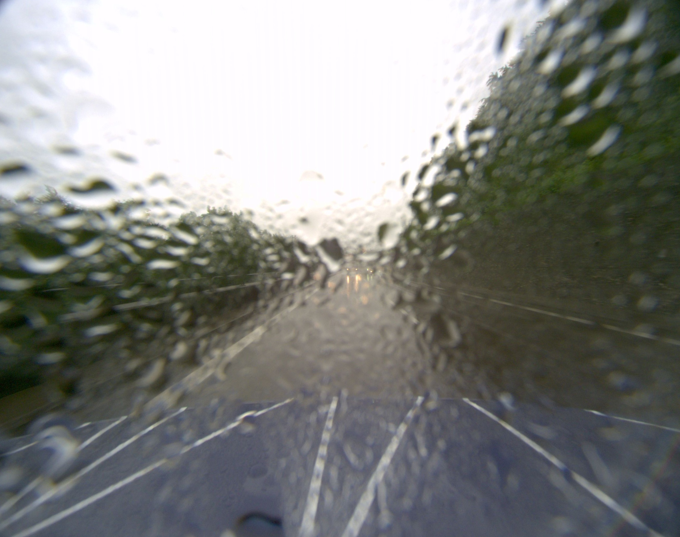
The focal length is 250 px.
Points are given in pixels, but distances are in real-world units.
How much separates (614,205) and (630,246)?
1520 millimetres

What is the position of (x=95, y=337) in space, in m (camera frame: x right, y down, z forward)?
(-3.61, 1.02, 3.66)

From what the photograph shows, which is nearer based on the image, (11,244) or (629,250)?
(629,250)

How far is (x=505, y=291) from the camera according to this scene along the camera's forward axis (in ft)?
39.1

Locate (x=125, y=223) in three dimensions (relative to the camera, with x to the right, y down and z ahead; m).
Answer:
(-15.05, -3.16, 17.46)

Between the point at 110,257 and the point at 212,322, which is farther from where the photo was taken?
the point at 110,257

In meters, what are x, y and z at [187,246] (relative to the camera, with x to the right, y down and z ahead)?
(-19.24, -2.78, 31.51)

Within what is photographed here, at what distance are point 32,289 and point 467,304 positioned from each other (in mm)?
22245

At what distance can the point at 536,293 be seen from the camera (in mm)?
9971

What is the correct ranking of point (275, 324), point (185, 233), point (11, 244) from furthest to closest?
point (185, 233)
point (11, 244)
point (275, 324)

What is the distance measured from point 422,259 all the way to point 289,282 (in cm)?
1654

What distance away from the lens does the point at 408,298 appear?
1230 centimetres

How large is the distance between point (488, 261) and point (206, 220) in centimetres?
3173

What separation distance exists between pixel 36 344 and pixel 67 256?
707 inches

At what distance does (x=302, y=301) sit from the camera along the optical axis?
39.5ft

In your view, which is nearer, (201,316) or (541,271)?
(201,316)

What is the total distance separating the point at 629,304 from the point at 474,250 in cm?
952

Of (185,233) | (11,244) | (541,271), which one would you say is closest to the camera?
(541,271)

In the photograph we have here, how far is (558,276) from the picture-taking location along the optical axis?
363 inches

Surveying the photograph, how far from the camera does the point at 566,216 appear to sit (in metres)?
9.58

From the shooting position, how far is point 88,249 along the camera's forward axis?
50.6 feet

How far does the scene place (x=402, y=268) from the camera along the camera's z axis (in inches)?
1429

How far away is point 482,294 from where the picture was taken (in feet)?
41.0
